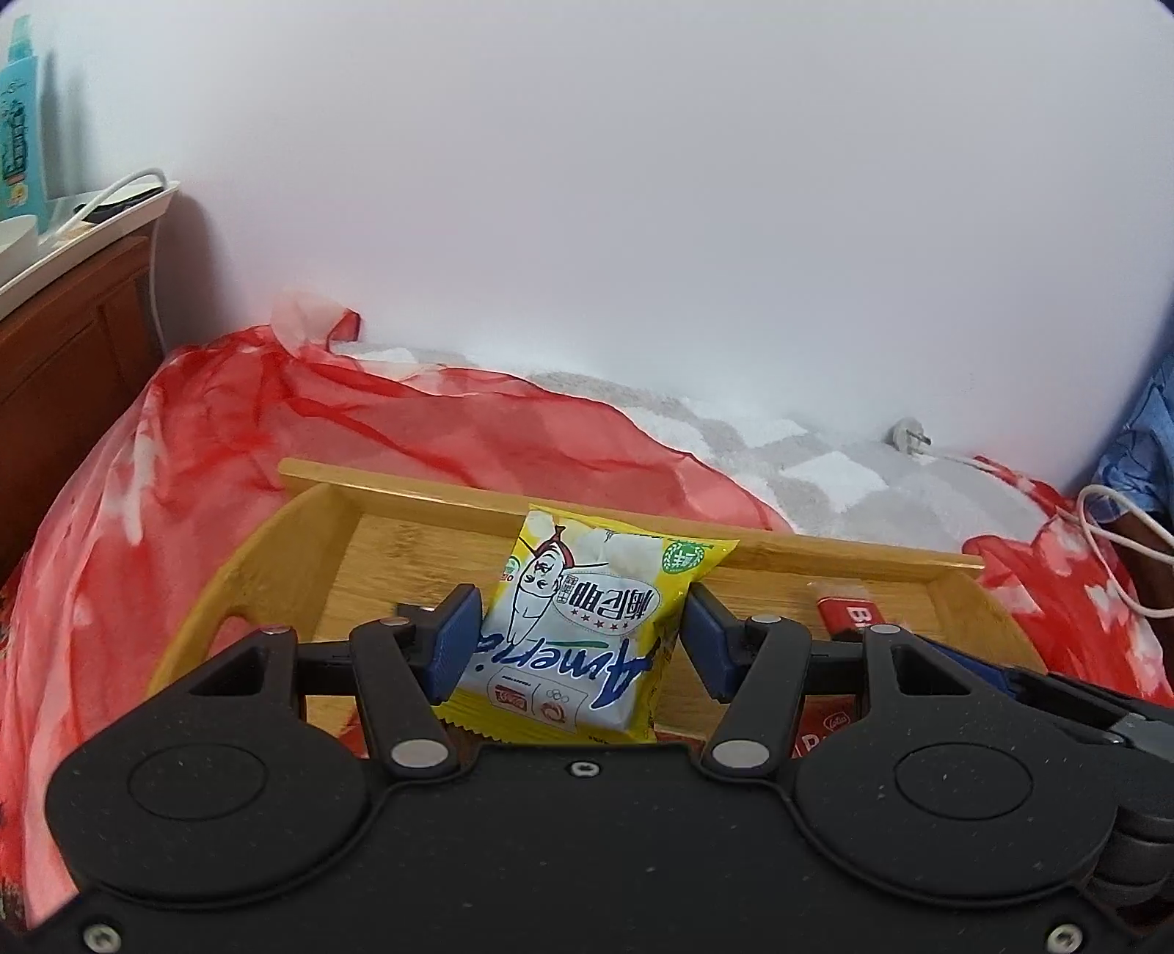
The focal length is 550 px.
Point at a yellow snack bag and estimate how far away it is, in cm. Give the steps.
Pixel: (580, 624)
Edge pixels: (496, 590), (666, 662)
Span in the image = sqrt((666 - 496)**2 + (662 - 590)**2) = 185 px
Real span ~ 4.9 cm
Distance = focal length * real span / span in the image = 550 * 4.9 / 185 = 14.6 cm
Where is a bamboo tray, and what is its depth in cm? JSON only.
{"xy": [356, 544], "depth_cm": 21.8}
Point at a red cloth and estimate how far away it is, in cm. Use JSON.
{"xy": [181, 478], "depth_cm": 23.8}
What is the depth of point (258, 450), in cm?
26.2
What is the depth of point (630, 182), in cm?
32.6
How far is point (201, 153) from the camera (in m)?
0.297
